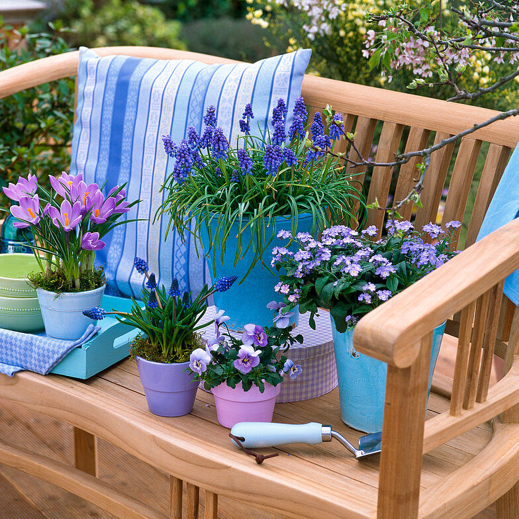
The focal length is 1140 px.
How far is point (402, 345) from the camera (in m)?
1.39
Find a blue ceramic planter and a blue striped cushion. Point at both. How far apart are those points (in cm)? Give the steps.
Blue ceramic planter: at (367, 381), depth: about 167.3 cm
Blue striped cushion: at (140, 152), depth: about 215.8 cm
Difference across the image: about 52.2 cm
Depth difference = 215.8 - 167.3 = 48.5 cm
Total distance = sqrt(difference across the image^2 + depth difference^2) = sqrt(52.2^2 + 48.5^2) = 71.3 cm
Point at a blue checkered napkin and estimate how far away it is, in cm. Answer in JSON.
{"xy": [10, 346], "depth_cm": 186.1}
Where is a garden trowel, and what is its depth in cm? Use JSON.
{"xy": [300, 435], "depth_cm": 163.3}
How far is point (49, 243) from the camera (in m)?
1.84
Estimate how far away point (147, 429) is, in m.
1.70
